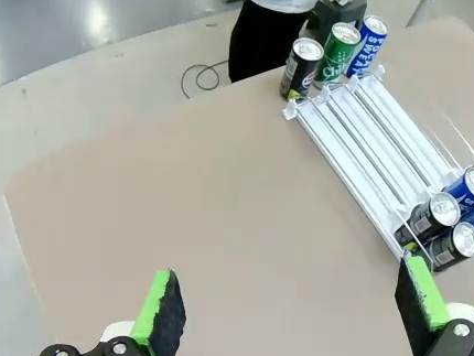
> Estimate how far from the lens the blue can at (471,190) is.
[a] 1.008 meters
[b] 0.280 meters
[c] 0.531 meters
[c]
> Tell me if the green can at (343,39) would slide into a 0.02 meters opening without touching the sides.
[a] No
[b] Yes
[a]
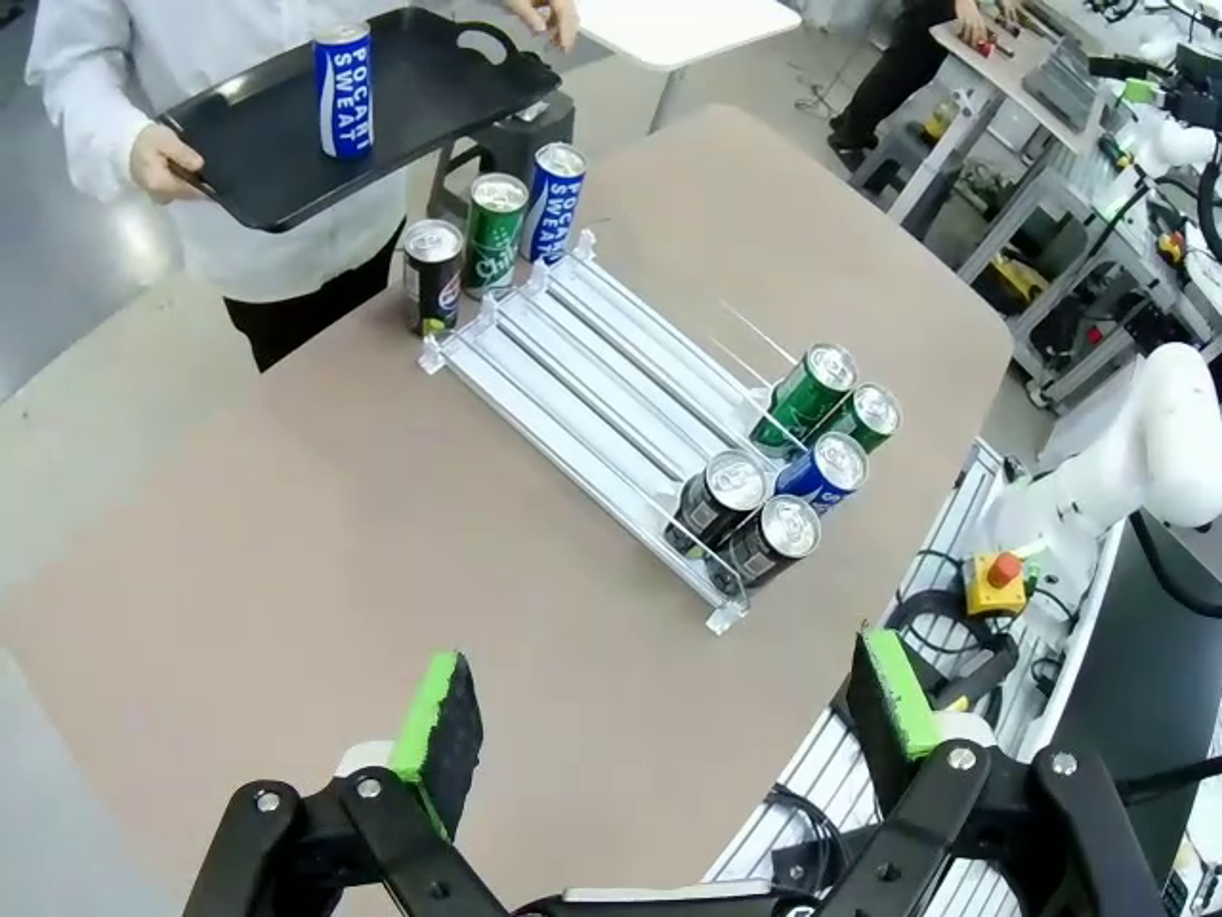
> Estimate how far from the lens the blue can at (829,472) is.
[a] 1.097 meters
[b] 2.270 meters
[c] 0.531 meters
[c]
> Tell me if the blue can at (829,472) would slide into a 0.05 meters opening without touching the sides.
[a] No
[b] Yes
[a]
